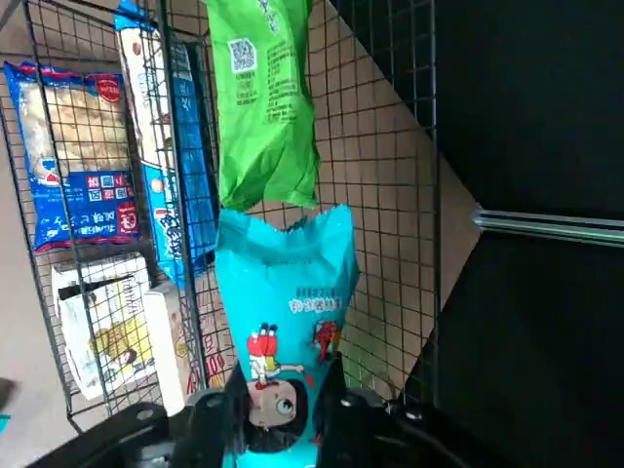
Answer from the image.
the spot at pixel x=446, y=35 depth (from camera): 0.56 m
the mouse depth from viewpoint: No mouse in this image
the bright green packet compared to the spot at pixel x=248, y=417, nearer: The spot at pixel x=248, y=417
